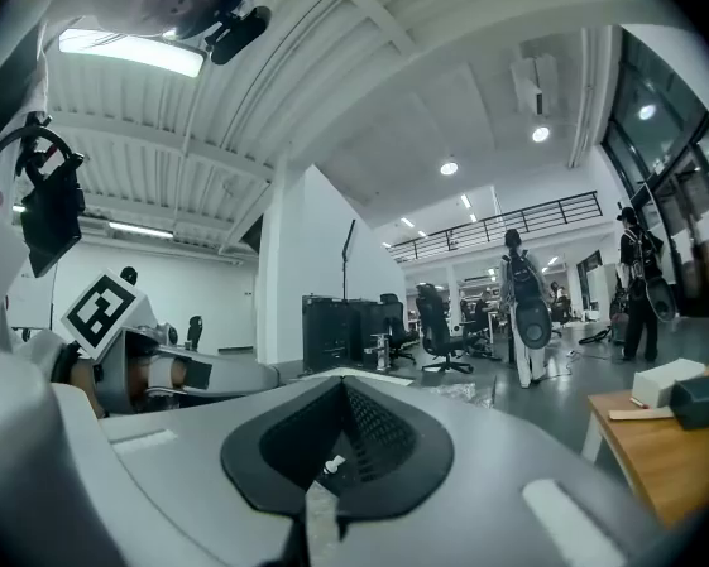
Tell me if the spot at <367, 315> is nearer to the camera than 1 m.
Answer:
No.
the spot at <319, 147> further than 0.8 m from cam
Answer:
Yes.
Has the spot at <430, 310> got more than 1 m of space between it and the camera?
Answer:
Yes.
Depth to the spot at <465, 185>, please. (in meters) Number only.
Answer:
5.63
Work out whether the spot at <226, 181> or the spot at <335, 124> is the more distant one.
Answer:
spot at <226, 181>
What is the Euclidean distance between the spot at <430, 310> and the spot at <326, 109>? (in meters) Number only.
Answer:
2.21
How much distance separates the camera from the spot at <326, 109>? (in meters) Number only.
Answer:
1.25
